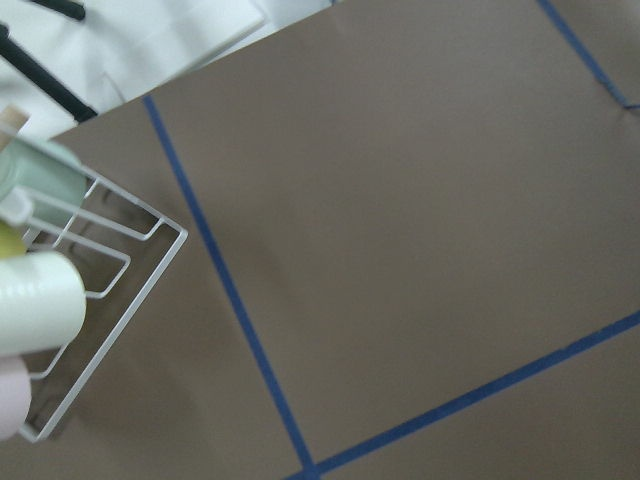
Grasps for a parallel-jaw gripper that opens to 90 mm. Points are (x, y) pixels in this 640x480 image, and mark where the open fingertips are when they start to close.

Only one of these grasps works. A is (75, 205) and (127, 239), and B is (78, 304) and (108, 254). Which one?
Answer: A

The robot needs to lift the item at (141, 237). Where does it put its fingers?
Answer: [[104, 240], [117, 211]]

